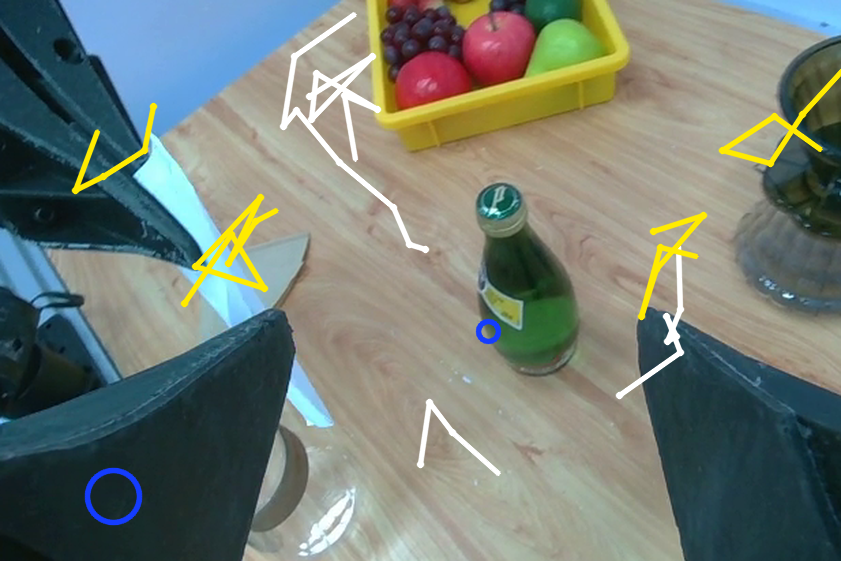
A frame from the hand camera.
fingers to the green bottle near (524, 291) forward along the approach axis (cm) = 13.0
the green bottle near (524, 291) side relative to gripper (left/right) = right
